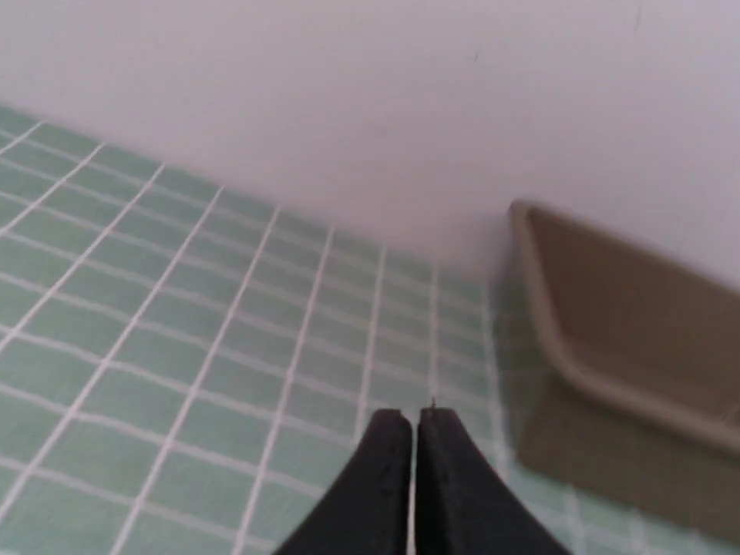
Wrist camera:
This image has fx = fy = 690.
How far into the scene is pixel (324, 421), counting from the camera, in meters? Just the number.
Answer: 0.351
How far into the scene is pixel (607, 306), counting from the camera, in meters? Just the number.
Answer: 0.526
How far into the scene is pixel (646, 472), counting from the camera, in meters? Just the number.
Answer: 0.352
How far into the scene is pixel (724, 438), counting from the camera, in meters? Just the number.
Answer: 0.341
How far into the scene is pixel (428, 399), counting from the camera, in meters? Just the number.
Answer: 0.382
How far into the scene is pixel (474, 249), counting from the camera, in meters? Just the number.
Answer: 0.580
